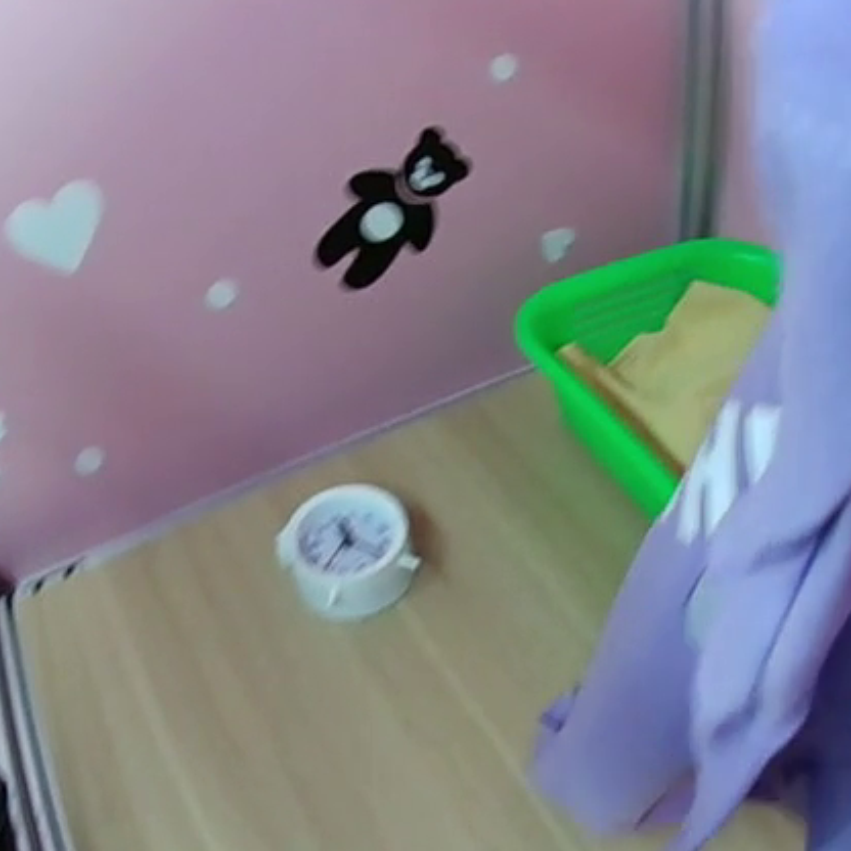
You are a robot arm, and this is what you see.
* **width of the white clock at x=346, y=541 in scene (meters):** 0.085
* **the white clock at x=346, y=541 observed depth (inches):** 23.6
